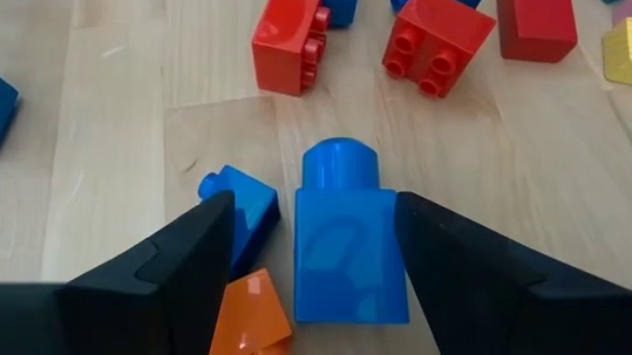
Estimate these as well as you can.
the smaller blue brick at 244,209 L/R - left
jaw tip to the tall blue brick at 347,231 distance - 1.0 centimeters
